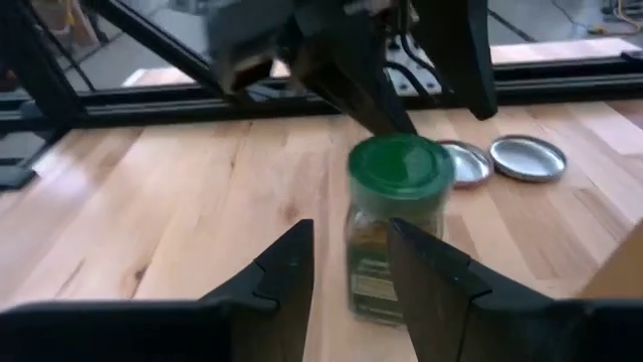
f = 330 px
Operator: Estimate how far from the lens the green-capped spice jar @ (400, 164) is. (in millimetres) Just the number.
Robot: 137
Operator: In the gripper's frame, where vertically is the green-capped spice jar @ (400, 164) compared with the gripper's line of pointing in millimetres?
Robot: 14 up
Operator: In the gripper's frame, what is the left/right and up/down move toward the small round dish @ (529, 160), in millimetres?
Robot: 173 to the right; 27 down
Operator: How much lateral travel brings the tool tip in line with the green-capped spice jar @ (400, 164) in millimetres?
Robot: 23 to the right
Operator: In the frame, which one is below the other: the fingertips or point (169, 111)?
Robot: the fingertips
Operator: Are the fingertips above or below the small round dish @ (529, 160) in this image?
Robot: below
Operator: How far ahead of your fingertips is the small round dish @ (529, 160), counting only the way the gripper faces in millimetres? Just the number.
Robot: 176
